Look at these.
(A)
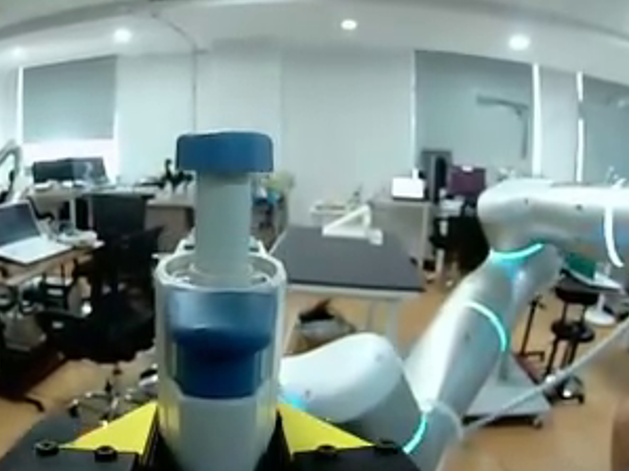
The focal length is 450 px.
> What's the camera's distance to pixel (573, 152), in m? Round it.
5.2 metres
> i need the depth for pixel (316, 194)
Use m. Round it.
5.2 metres
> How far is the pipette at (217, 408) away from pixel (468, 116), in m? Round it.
5.6 metres
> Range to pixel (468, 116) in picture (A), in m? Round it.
5.1 metres
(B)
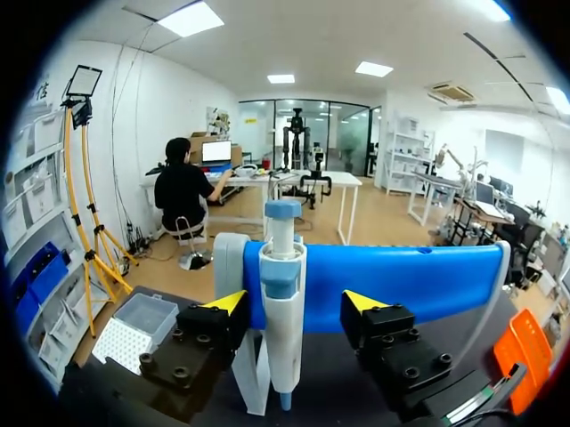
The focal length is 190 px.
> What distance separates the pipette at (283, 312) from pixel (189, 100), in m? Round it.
3.8 metres
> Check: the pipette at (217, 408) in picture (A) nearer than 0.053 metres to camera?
No
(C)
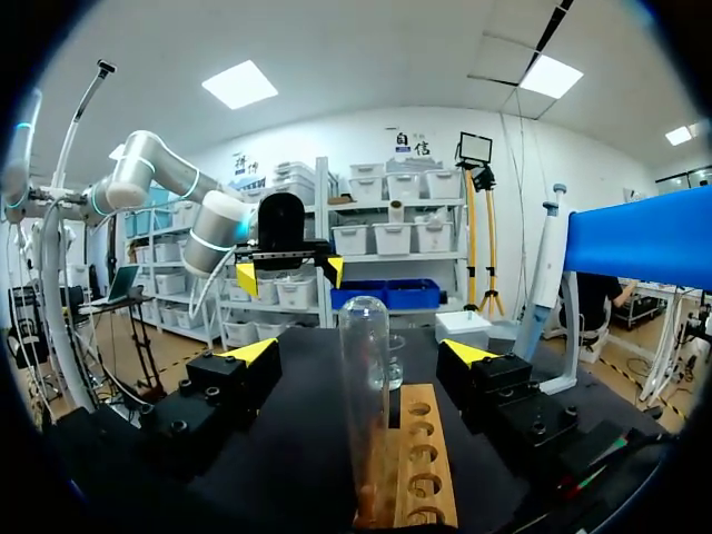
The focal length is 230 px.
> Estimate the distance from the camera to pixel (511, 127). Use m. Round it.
2.1 metres
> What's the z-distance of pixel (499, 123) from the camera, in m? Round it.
2.1 metres
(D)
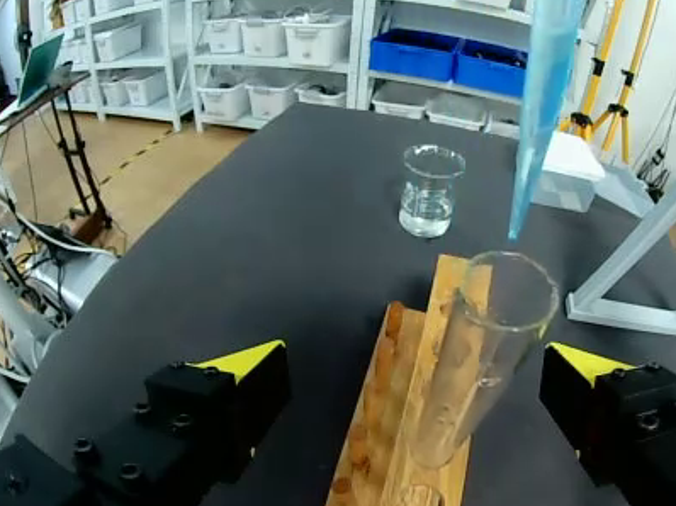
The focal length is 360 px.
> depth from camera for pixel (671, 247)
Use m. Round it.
0.3 metres
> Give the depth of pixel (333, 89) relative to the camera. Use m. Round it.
2.0 metres
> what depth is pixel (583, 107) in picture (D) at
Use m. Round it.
1.3 metres
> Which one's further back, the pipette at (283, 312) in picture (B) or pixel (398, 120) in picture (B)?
Pixel (398, 120) in picture (B)
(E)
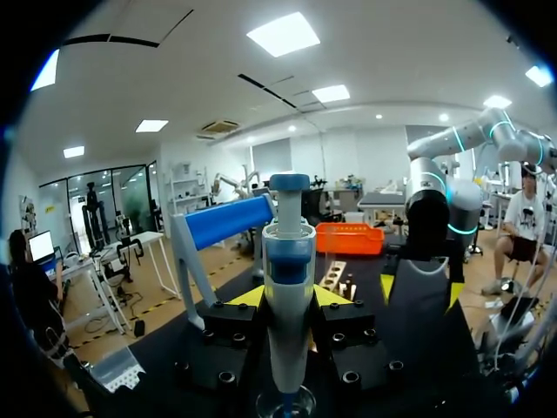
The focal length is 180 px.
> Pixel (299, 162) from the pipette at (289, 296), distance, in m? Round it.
6.0 metres
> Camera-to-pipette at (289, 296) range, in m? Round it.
0.1 metres
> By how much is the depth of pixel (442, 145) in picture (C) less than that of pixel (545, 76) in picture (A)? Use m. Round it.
2.8 metres
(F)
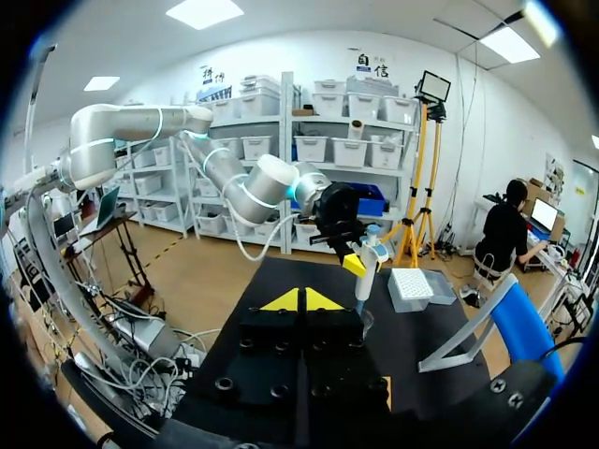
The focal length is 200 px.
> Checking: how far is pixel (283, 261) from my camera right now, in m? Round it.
0.7 metres
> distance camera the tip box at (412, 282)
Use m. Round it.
0.5 metres
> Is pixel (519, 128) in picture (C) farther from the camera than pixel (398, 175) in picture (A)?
No
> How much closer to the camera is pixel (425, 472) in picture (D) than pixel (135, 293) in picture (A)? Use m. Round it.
1.8 metres
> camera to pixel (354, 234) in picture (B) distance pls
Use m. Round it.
2.3 metres
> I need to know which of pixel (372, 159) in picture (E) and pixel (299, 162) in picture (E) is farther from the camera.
Pixel (299, 162) in picture (E)
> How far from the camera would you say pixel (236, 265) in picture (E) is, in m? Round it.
2.5 metres
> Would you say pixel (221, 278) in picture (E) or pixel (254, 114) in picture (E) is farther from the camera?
Pixel (254, 114) in picture (E)
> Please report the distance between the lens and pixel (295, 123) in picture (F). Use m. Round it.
1.8 metres
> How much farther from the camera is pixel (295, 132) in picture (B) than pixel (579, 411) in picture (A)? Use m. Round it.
0.5 metres
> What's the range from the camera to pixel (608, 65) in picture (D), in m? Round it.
1.5 metres
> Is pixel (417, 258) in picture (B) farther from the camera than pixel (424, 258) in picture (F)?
No
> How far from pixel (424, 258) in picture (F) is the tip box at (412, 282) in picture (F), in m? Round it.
1.9 metres
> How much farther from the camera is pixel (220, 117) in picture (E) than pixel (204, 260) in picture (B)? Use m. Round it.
1.7 metres
